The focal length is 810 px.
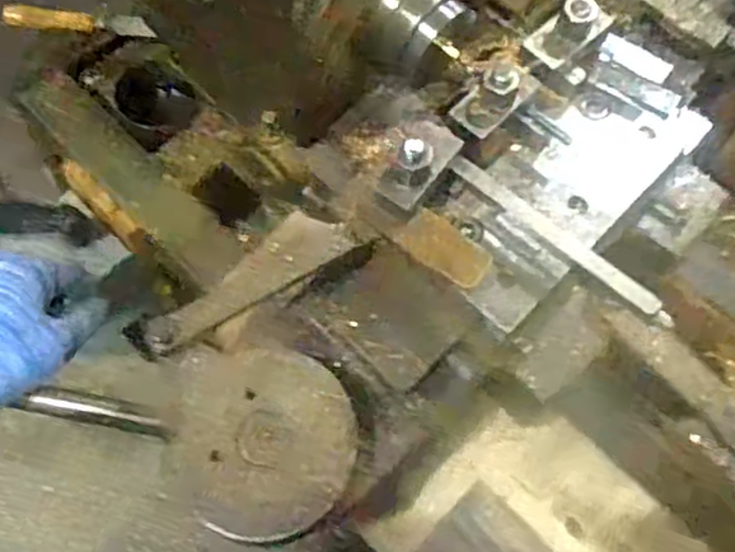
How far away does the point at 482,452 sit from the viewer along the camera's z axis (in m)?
0.580

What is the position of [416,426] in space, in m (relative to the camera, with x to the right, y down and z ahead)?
(0.027, 0.083, 0.474)

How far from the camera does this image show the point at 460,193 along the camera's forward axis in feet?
1.514

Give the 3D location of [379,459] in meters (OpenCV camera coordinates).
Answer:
(0.006, 0.099, 0.464)

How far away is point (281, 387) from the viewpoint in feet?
1.478

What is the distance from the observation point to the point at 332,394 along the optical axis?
44.8 centimetres

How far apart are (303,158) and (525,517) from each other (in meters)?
0.281

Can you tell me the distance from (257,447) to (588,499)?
24.9cm

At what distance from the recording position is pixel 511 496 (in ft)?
1.861

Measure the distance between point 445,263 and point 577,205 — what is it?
0.099 meters

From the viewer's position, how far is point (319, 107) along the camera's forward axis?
0.560 m

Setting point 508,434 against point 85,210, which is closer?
point 508,434

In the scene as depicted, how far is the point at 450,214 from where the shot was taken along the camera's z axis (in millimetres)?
461

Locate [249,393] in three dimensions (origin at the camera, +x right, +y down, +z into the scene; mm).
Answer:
(-65, 62, 451)

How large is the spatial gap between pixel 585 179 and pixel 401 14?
145 millimetres

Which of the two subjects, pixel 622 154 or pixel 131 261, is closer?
pixel 622 154

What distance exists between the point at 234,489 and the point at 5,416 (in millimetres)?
999

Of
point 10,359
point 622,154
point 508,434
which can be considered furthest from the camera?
point 508,434

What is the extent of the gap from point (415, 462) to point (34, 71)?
1.580 feet

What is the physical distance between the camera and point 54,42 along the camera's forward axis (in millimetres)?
725

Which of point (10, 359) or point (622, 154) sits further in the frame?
point (622, 154)

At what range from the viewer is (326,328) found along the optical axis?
1.598 feet

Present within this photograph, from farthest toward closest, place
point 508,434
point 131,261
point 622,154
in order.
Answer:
point 131,261, point 508,434, point 622,154
